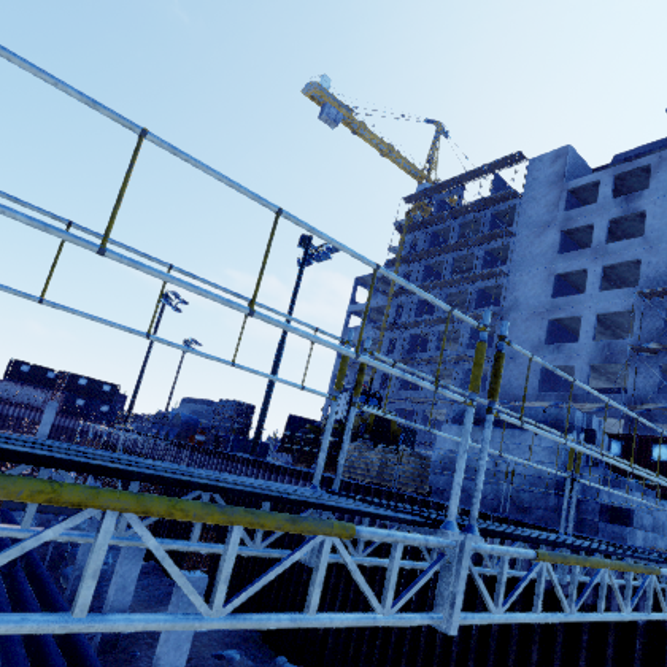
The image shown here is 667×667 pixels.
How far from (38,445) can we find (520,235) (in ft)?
158

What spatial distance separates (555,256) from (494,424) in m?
32.4

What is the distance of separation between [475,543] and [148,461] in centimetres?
201

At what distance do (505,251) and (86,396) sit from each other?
176 ft

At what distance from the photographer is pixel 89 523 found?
21423 millimetres

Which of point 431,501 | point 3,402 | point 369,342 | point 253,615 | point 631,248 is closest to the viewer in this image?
point 253,615

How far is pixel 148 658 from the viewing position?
15948mm

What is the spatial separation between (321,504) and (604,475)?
10.2 metres

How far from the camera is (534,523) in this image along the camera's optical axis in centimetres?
1105

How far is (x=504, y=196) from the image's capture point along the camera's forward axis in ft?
156

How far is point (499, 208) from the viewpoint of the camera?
49.1m

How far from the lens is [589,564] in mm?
3796

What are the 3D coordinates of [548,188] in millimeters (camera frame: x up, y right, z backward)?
(12911, 19445, -45008)

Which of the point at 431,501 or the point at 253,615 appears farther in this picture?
the point at 431,501

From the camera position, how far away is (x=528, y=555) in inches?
131

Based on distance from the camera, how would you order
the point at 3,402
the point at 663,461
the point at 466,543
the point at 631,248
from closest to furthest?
the point at 466,543
the point at 663,461
the point at 631,248
the point at 3,402

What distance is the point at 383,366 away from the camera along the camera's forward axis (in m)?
2.71

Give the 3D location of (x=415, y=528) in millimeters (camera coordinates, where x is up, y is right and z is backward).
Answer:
(-1237, 524, -3099)

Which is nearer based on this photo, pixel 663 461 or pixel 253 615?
pixel 253 615

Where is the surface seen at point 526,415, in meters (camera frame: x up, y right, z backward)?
(-2.27, 5.32, -13.38)

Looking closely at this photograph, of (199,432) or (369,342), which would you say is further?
(199,432)

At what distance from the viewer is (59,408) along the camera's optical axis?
207ft

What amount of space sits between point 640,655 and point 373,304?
173 ft
